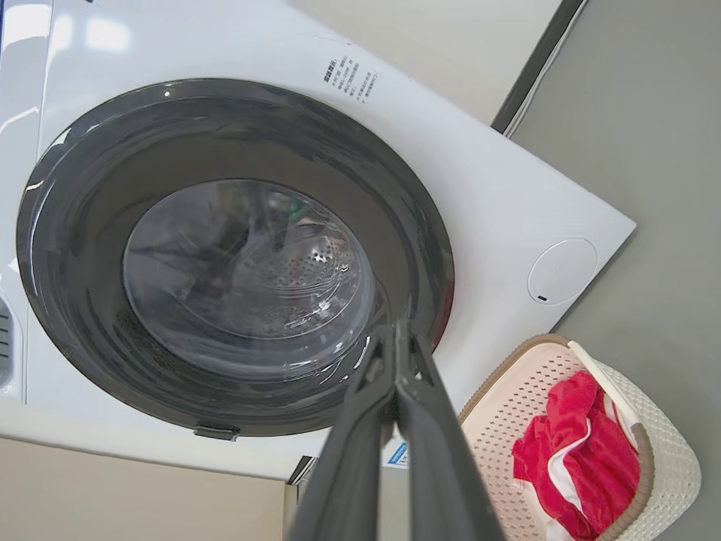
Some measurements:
<question>Which of the basket at (670,443) and pixel (174,293) is at the greater distance from the camera?
A. the basket at (670,443) B. pixel (174,293)</question>
<answer>B.</answer>
<question>What depth does the camera see pixel (30,317) at?
A. 745 mm B. 490 mm</question>
<answer>B.</answer>
<question>Say the depth of pixel (618,255).
A. 79 mm B. 149 mm C. 280 mm D. 527 mm</question>
<answer>D.</answer>
<question>Along the viewing direction, how far away is pixel (46,184)?
A. 252 mm B. 378 mm C. 112 mm D. 168 mm</question>
<answer>B.</answer>
<question>Which one's further back, pixel (609,103) or pixel (76,194)?
A. pixel (76,194) B. pixel (609,103)</question>
<answer>B.</answer>
<question>Give me the range from the camera to pixel (694,270).
A. 423 mm B. 260 mm C. 159 mm D. 689 mm</question>
<answer>A.</answer>
<question>distance pixel (609,103) and pixel (46,184)
A. 1362 mm B. 493 mm C. 820 mm</question>
<answer>C.</answer>
